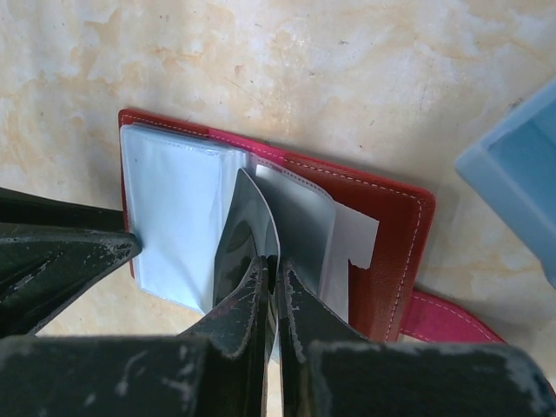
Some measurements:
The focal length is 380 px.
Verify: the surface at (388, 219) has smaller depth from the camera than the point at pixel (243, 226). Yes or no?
Yes
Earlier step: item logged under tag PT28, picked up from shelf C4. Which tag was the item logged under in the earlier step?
Tag PT28
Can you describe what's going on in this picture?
Black gripper fingers are reaching into an open reddish-brown item with pale stitching, which looks like a wallet with light plastic sleeves and a strap. It lies on a mottled cream and tan surface. Part of a light blue object shows at the right edge.
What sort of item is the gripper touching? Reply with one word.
Wallet
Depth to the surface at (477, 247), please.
126 millimeters
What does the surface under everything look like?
Mottled cream and tan, like stone
